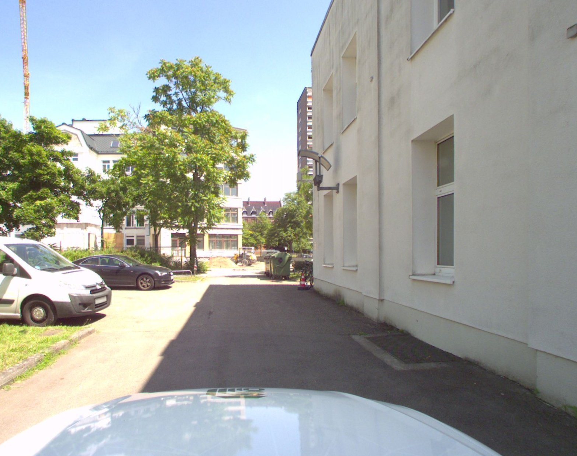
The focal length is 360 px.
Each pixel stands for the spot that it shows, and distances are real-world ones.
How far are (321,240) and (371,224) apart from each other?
4.55 metres

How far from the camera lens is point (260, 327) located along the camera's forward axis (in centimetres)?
683

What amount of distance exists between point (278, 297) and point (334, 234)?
2.67m

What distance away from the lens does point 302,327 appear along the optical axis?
22.7 feet

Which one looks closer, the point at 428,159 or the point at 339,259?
the point at 428,159

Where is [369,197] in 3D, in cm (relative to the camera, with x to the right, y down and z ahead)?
(166, -61, 807)

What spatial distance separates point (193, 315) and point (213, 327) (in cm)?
141

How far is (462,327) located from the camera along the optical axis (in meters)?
5.09

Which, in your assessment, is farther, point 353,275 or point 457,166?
point 353,275

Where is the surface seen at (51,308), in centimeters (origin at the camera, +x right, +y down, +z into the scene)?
(-469, 158, 637)

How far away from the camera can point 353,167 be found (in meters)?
9.29

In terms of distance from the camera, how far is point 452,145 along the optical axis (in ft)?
17.7

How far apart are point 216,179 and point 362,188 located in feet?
50.5

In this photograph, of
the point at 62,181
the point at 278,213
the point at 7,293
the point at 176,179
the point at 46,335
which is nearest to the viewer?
the point at 46,335

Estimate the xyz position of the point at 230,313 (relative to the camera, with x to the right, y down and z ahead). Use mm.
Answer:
(-1417, 2051, 8463)

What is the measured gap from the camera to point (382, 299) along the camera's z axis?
24.8 ft

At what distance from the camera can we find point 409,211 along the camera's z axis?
21.5ft

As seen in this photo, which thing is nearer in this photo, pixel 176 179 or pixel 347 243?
pixel 347 243

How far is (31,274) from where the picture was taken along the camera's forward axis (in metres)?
6.34

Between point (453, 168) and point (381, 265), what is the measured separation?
8.90 ft

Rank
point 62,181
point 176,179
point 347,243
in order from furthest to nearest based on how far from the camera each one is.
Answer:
point 176,179 → point 62,181 → point 347,243

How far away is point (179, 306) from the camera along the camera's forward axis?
30.5 ft

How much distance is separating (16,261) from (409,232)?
7.46 metres
